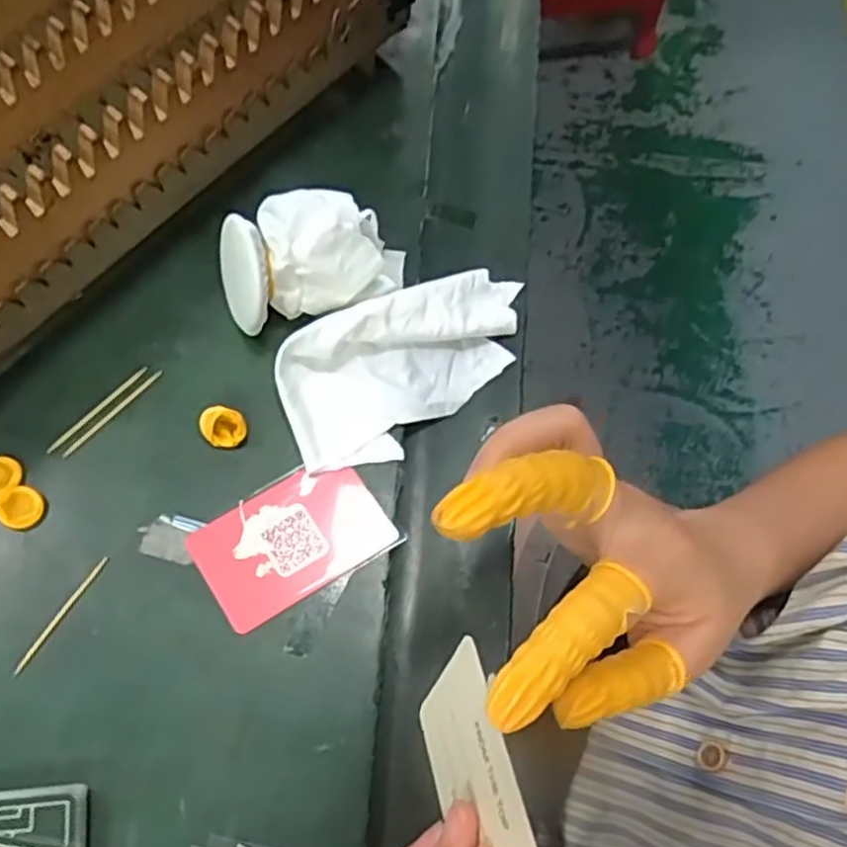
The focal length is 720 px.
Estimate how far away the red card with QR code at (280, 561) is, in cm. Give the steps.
Edge pixels: (210, 592), (373, 495)
Real span ~ 8.9 cm
Apparent span = sqrt((373 - 210)**2 + (592 - 495)**2) = 190 px
Depth = focal length * real span / apparent span = 720 * 8.9 / 190 = 33.7 cm
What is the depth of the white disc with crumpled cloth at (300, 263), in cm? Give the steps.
Edge pixels: (228, 309), (402, 253)
Real span ~ 9.1 cm
Apparent span = sqrt((402 - 228)**2 + (309 - 253)**2) = 183 px
Depth = focal length * real span / apparent span = 720 * 9.1 / 183 = 35.8 cm
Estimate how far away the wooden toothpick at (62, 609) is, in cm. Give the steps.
Edge pixels: (108, 556), (14, 675)
Real span ~ 6.8 cm
Apparent span = sqrt((108 - 14)**2 + (675 - 556)**2) = 152 px
Depth = focal length * real span / apparent span = 720 * 6.8 / 152 = 32.2 cm
